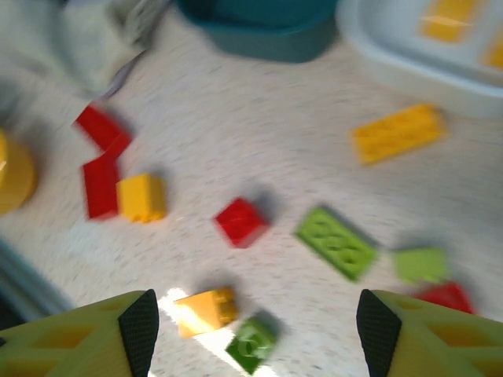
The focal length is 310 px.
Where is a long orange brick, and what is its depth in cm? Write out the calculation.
Pixel: (397, 133)
Endpoints: (355, 149), (443, 116)
Size in pixels = sqrt((443 - 355)^2 + (149 - 116)^2) = 94 px
True size ≈ 8.0 cm
Distance = focal length * true size / size in pixels = 310 * 8.0 / 94 = 26.4 cm
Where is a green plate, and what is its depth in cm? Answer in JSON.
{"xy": [337, 243], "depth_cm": 25.3}
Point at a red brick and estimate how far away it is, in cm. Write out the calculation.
Pixel: (242, 222)
Endpoints: (225, 237), (257, 208)
Size in pixels = sqrt((257 - 225)^2 + (237 - 208)^2) = 43 px
True size ≈ 3.5 cm
Distance = focal length * true size / size in pixels = 310 * 3.5 / 43 = 25.2 cm
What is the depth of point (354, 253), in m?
0.24
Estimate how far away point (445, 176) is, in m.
0.25
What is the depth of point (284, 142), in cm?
29.3
